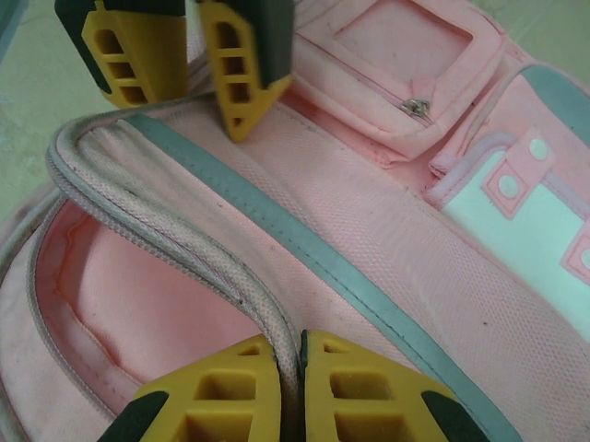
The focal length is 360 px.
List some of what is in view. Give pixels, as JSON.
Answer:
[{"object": "open backpack", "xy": [387, 276]}]

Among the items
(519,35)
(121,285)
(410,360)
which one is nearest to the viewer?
(410,360)

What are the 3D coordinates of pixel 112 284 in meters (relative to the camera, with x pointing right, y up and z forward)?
(-0.072, -0.025, 0.140)

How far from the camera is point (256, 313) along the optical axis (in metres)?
0.077

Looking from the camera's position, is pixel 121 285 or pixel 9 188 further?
pixel 9 188

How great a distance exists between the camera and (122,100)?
0.151 metres

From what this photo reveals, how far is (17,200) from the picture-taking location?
0.225 meters

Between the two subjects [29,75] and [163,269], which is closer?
[163,269]

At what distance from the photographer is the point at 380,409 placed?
0.193ft

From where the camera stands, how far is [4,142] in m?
0.240

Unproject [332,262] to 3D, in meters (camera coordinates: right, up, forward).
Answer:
(0.010, -0.012, 0.105)

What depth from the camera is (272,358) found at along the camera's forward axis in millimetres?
76

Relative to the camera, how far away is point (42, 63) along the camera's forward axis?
0.889 feet

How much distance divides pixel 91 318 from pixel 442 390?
0.425 ft

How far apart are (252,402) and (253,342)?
23mm

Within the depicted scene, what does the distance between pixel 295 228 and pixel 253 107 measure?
0.061 meters

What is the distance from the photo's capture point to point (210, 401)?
2.39 inches

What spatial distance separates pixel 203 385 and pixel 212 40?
0.107 m
